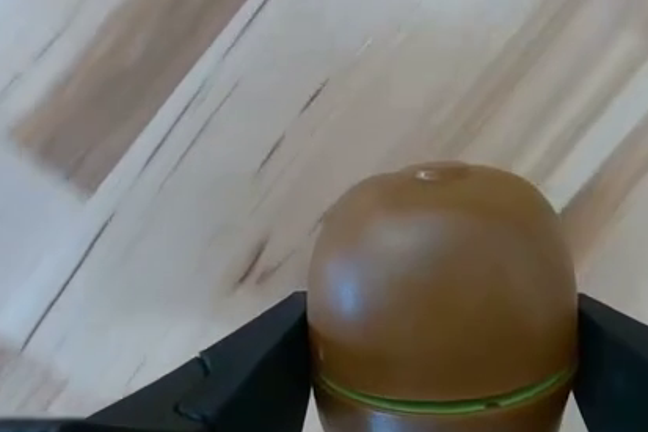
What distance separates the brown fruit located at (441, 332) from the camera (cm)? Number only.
7.8
